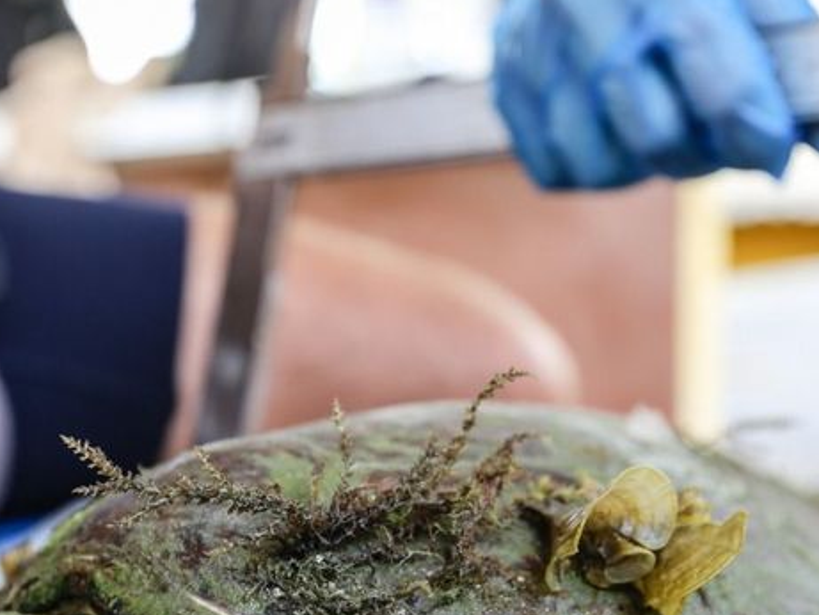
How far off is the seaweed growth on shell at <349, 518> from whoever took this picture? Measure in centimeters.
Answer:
36.4 cm
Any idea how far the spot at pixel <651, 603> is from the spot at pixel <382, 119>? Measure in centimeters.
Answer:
35.1 cm
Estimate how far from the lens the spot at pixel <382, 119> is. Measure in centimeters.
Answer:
66.8 cm
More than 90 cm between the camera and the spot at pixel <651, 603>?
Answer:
no
